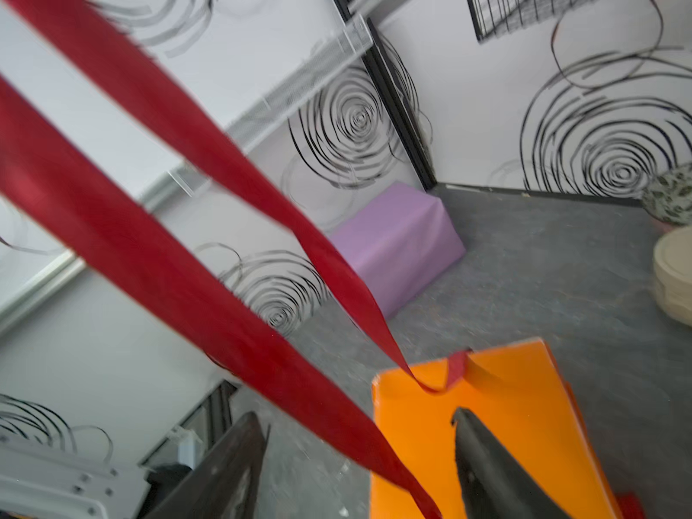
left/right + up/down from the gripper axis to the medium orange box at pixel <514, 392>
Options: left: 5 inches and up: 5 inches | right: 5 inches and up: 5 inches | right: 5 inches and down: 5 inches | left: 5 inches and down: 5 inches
right: 5 inches and down: 5 inches
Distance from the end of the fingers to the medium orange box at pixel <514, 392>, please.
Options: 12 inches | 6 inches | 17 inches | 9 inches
9 inches
